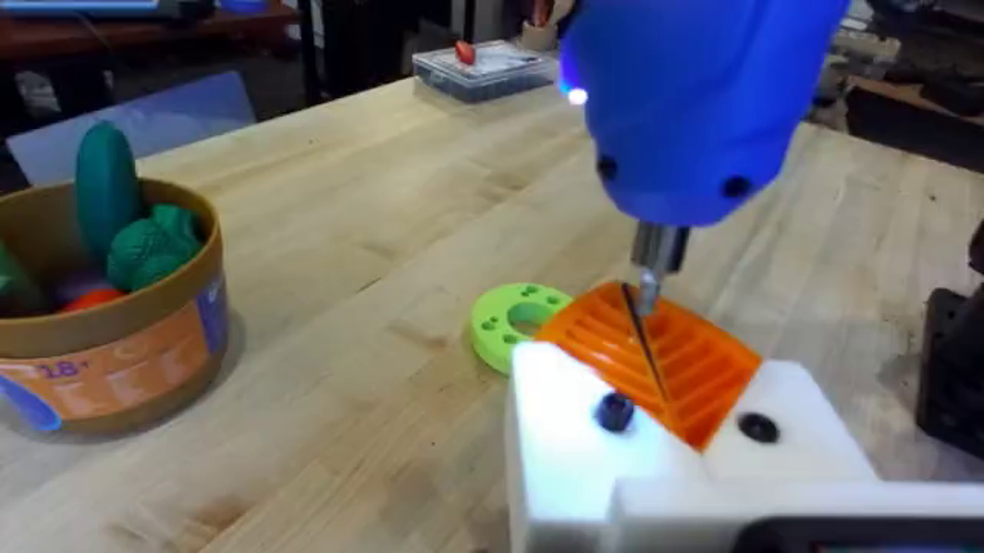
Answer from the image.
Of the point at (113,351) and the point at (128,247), the point at (113,351) is lower.
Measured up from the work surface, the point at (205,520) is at 0.0in.
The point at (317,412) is 0.0in above the work surface.
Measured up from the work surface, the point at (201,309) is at 2.7in.
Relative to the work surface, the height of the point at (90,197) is 4.1in.
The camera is 11.2in above the work surface.
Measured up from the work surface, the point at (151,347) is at 2.5in.
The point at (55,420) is 0.9in above the work surface.
